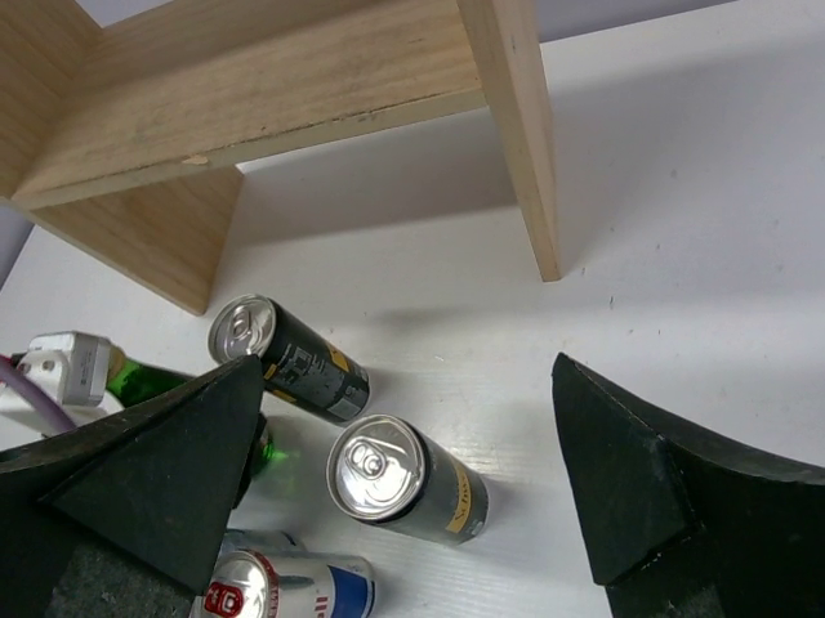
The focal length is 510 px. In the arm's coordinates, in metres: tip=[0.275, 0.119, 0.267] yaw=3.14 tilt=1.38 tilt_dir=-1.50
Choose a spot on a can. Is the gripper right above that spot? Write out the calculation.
Can: pixel (391, 477)
Going straight down, the gripper lands at: (551, 490)
Error right in the image ≈ -0.057 m
Error up in the image ≈ -0.010 m (measured parallel to the ground, though from here the point appears above the landing spot)
Image right, in the arm's axes = (cos(yaw), sin(yaw)) = (cos(3.14), sin(3.14)) = (-1.000, 0.002)
Image up, in the arm's axes = (-sin(yaw), cos(yaw)) = (-0.002, -1.000)
Move = error right × image right + error up × image up = -0.057 × (-1.000, 0.002) + (-0.010) × (-0.002, -1.000) = (0.057, 0.010) m
Goal = tip + move = (0.275, 0.119) + (0.057, 0.010) = (0.332, 0.129) m
Distance to move = √(0.057² + 0.010²) = 0.058 m
Lined up (within 0.02 m)? 0.058 ≥ 0.02, so no
